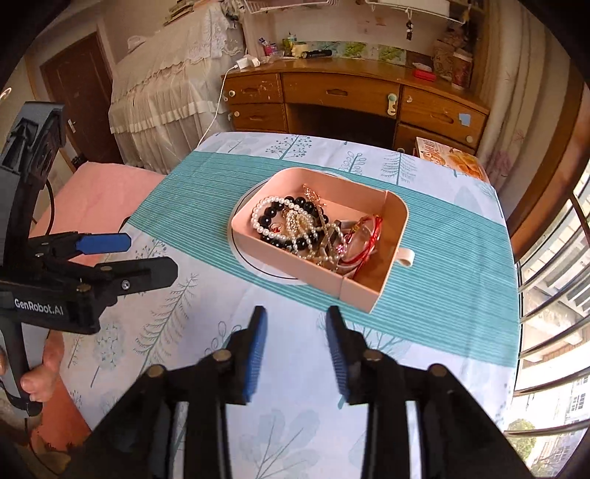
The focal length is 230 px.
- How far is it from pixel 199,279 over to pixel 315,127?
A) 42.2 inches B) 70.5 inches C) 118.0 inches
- A
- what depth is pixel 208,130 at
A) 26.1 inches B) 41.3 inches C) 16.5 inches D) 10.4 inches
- B
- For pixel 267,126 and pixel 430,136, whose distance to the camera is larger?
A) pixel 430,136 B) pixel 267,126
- B
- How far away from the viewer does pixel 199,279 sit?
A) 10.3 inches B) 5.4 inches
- A
